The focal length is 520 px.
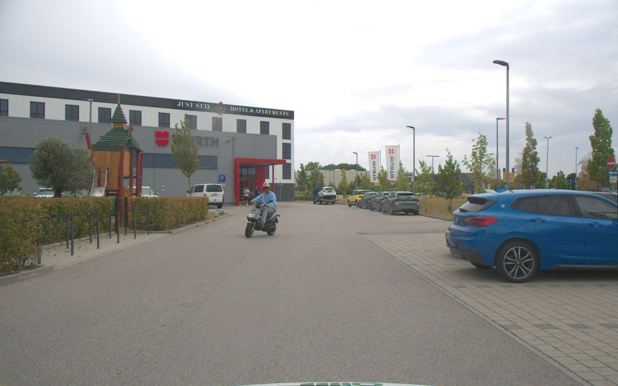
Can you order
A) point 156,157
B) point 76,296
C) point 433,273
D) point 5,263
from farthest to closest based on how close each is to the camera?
1. point 156,157
2. point 433,273
3. point 5,263
4. point 76,296

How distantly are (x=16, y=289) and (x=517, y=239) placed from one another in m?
8.05

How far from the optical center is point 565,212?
909 cm

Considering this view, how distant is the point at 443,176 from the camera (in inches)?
1665

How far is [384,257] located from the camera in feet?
39.3

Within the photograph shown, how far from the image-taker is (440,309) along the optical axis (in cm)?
678

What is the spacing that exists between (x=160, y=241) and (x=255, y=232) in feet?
10.6

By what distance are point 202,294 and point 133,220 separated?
11.4 m

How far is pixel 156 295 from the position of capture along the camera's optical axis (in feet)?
23.7

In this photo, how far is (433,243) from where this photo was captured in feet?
48.6

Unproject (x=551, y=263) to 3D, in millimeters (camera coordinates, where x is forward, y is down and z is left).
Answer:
(8884, 1210, -4053)

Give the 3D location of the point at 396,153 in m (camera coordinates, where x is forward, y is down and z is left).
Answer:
(60.77, -4.09, -9.63)

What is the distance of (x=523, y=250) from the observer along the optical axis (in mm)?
8812

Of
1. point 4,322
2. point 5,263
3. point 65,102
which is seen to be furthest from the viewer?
point 65,102

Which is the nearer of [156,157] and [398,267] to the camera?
[398,267]

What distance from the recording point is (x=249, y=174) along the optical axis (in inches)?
2173

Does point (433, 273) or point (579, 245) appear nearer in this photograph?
point (579, 245)

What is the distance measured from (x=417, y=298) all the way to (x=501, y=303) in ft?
3.71

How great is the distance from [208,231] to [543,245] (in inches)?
492

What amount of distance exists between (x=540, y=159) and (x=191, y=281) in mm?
44657

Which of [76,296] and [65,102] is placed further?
[65,102]

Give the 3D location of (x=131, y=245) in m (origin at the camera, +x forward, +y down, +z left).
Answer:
(13.50, 1.38, 4.76)

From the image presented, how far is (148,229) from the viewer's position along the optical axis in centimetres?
1775
